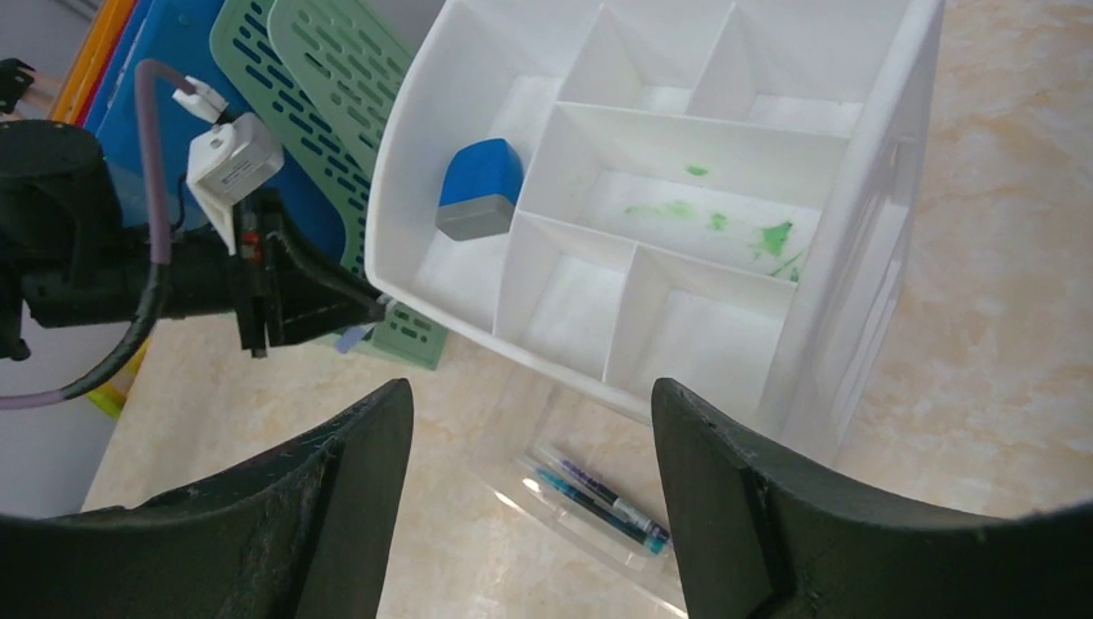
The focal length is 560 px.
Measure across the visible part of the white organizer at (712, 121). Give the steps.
Real size ~ 27.6 cm
Edges: (382, 146), (907, 235)
Apparent size = sqrt((907 - 382)**2 + (235 - 146)**2) = 532 px
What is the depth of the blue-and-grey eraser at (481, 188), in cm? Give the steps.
Real size ~ 5.7 cm
Edges: (467, 239), (495, 140)
Apparent size = sqrt((495 - 467)**2 + (239 - 140)**2) = 103 px
Distance = focal length * real size / apparent size = 560 * 5.7 / 103 = 31.0 cm
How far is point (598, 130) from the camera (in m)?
0.25
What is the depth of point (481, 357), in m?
0.55
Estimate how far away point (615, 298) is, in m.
0.26
